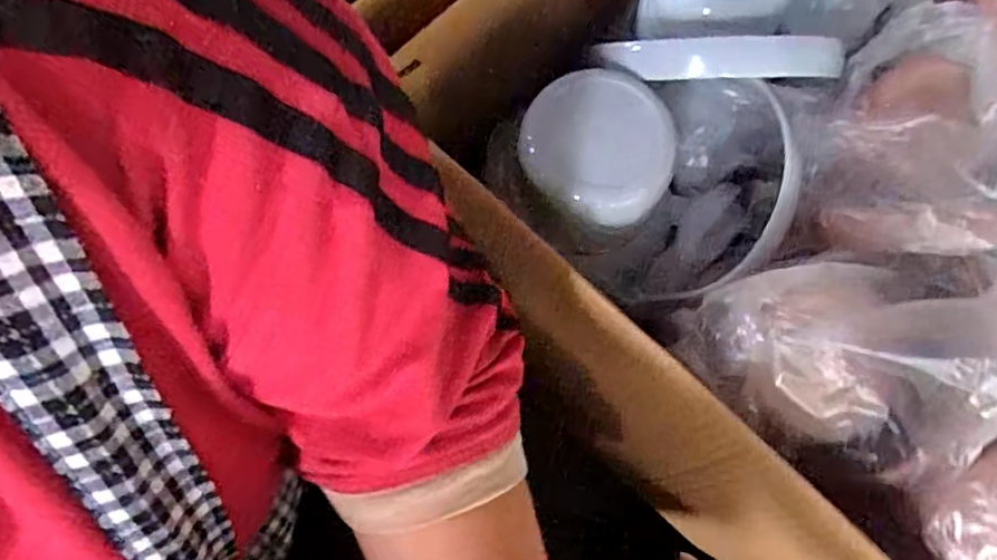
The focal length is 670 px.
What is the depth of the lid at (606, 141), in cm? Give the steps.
Edges: (596, 68), (596, 232)
Physical size ~ 10.2 cm
Apparent size = 232 - 68 = 164 px
Depth = focal length * physical size / apparent size = 670 * 10.2 / 164 = 41.7 cm
